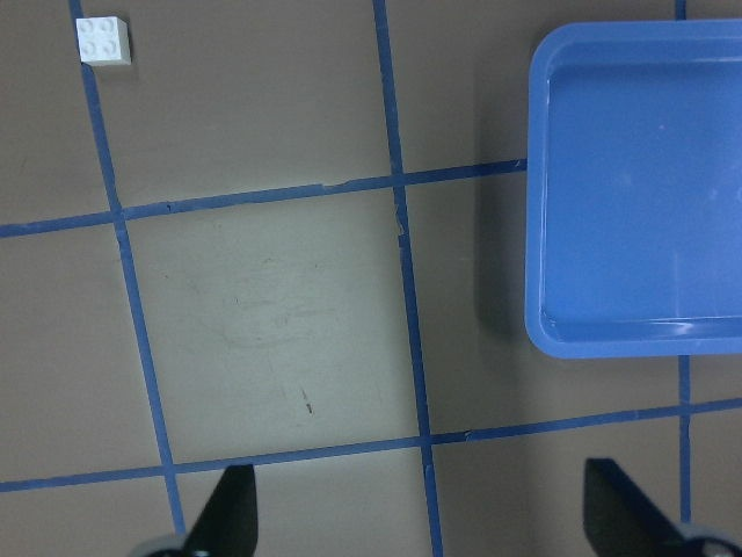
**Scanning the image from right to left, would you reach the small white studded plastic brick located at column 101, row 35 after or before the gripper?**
after

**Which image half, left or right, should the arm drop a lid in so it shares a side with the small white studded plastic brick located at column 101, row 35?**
left

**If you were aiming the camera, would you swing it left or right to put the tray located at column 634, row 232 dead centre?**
right

